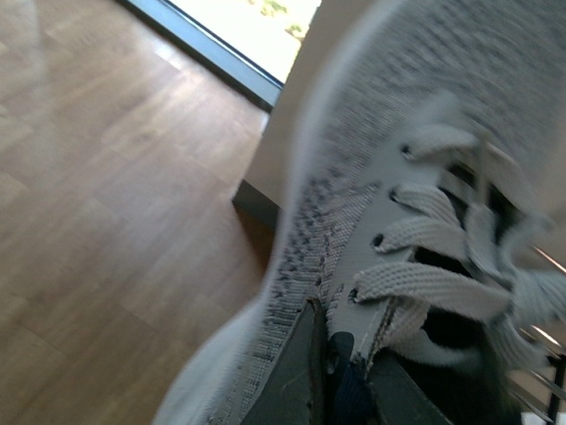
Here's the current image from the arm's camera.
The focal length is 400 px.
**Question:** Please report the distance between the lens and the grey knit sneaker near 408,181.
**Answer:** Around 0.102m

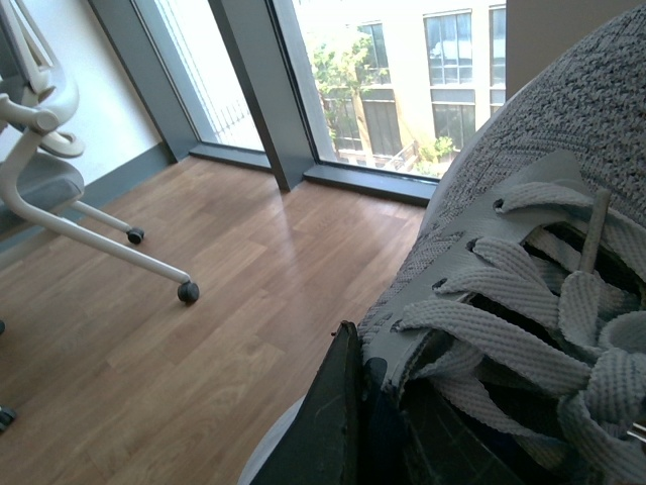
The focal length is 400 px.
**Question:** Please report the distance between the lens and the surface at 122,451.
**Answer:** Around 0.755m

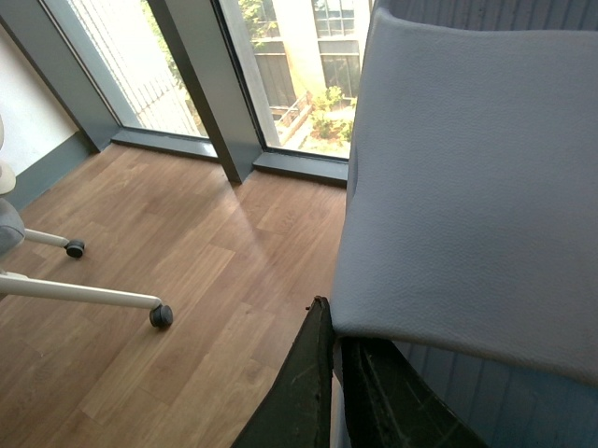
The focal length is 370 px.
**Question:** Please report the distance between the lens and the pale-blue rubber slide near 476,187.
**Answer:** Around 0.080m

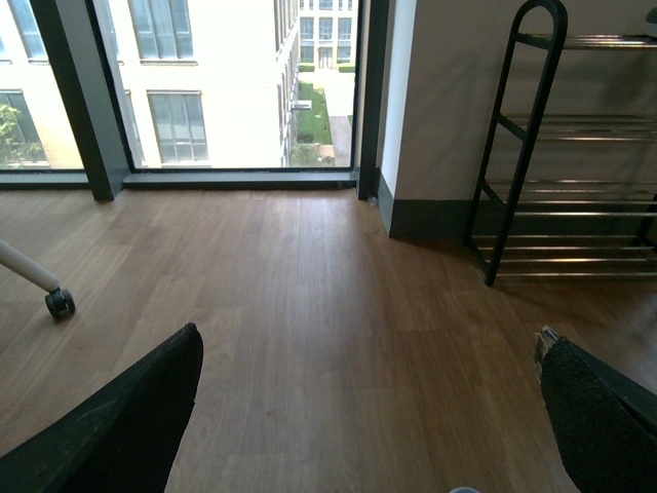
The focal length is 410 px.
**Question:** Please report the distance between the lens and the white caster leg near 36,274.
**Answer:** Around 0.849m

